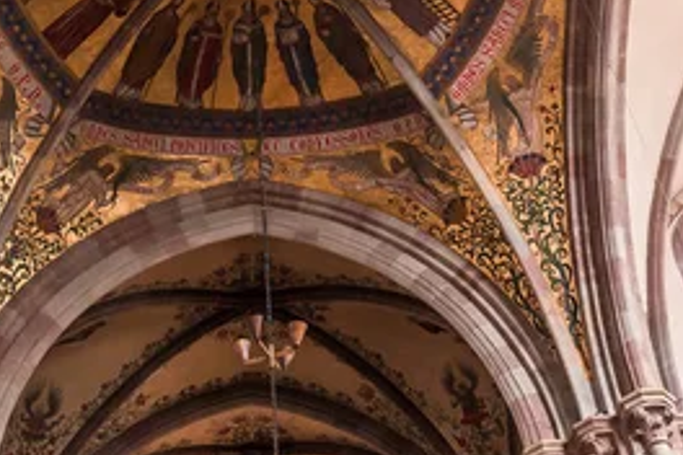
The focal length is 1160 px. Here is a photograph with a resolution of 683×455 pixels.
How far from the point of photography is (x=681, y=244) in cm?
1392

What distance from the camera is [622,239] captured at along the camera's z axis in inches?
486

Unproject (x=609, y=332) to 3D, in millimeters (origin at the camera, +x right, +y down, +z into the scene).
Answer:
(2691, 1047, 11985)

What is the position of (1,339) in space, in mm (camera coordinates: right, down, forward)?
(-3524, 1166, 11862)

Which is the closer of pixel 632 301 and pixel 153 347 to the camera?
pixel 632 301

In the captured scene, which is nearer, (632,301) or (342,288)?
(632,301)

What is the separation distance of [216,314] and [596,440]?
6006 millimetres

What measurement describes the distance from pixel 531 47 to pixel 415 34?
1.29m

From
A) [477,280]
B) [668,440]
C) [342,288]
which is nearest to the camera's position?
[668,440]

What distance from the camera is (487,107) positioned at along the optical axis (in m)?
12.8

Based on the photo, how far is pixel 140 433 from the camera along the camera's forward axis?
1659 centimetres

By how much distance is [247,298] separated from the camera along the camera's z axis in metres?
15.4

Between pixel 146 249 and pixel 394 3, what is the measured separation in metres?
3.94

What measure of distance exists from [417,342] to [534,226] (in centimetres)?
367

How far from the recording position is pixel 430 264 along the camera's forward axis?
13.1 m

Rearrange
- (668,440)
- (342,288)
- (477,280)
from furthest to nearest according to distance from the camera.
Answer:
(342,288) → (477,280) → (668,440)

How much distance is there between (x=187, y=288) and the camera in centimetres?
1510

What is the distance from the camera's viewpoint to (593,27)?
1213 centimetres

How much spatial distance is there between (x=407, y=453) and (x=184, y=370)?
3.33 m

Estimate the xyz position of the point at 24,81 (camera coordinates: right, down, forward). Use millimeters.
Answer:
(-3423, -1576, 12242)

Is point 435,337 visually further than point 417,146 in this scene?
Yes

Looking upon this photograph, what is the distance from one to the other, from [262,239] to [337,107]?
2035mm

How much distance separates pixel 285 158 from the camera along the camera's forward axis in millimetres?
13509
